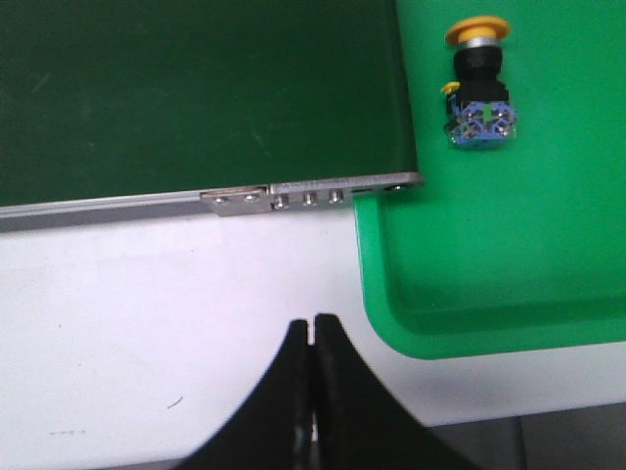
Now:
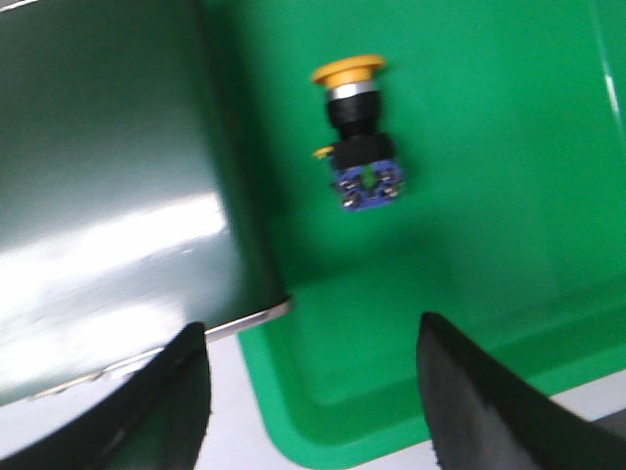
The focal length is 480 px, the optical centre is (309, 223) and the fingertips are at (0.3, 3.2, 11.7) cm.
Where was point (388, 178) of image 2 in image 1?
[503, 118]
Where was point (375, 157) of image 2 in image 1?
[495, 97]
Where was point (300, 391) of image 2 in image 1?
[397, 289]
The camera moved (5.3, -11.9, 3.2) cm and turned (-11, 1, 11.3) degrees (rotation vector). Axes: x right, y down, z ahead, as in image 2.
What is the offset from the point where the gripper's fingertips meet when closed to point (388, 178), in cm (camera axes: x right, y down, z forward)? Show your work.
In image 1: (503, 118)
Lens distortion: small
Corrected for the turn = (503, 118) rotated by (11, -1, -11.3) degrees = (472, -21)
Shift in y = -21 - 178 = -199 px
Pixels from centre = -21 - 223 = -244 px
Depth = (focal length * move down - pixels from centre * move ahead) / shift = (480 * (-11.9) - (-244) * 3.2) / (-199) = (-5712 - (-780.8)) / (-199) = -4931.2 / (-199) = 24.8 cm
Right of the camera = (x - centre x) * depth / focal length = (388 - 309) * 24.8 / 480 = 4.1 cm
Down from the camera = (y - centre y) * depth / focal length = (178 - 223) * 24.8 / 480 = -2.3 cm
Offset = (right, down, depth) - fingertips = (4.1, -2.3, 24.8) - (0.3, 3.2, 11.7) = (3.8, -5.5, 13.1) cm
Between the fingers? no
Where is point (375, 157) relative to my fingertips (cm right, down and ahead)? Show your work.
In image 1: (495, 97)
Lens distortion: small
Corrected for the turn = (495, 97) rotated by (11, -1, -11.3) degrees = (460, -43)
Shift in y = -43 - 157 = -200 px
Pixels from centre = -43 - 223 = -266 px
Depth = (focal length * move down - pixels from centre * move ahead) / shift = (480 * (-11.9) - (-266) * 3.2) / (-200) = (-5712 - (-851.2)) / (-200) = -4860.8 / (-200) = 24.3 cm
Right of the camera = (x - centre x) * depth / focal length = (375 - 309) * 24.3 / 480 = 3.3 cm
Down from the camera = (y - centre y) * depth / focal length = (157 - 223) * 24.3 / 480 = -3.3 cm
Offset = (right, down, depth) - fingertips = (3.3, -3.3, 24.3) - (0.3, 3.2, 11.7) = (3.0, -6.5, 12.6) cm
Between the fingers? no
